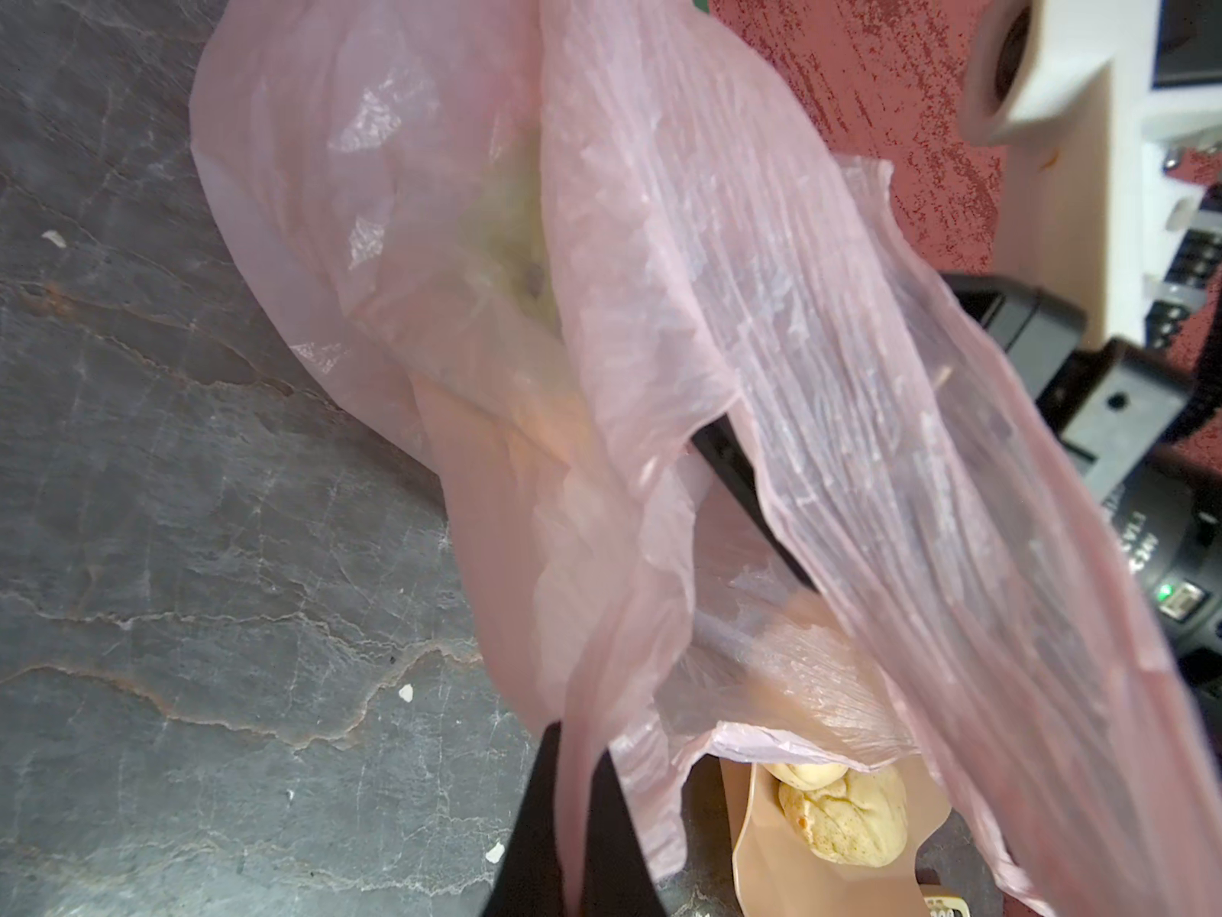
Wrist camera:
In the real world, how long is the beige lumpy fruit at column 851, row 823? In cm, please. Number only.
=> 7.0
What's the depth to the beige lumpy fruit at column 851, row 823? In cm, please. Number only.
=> 30.8
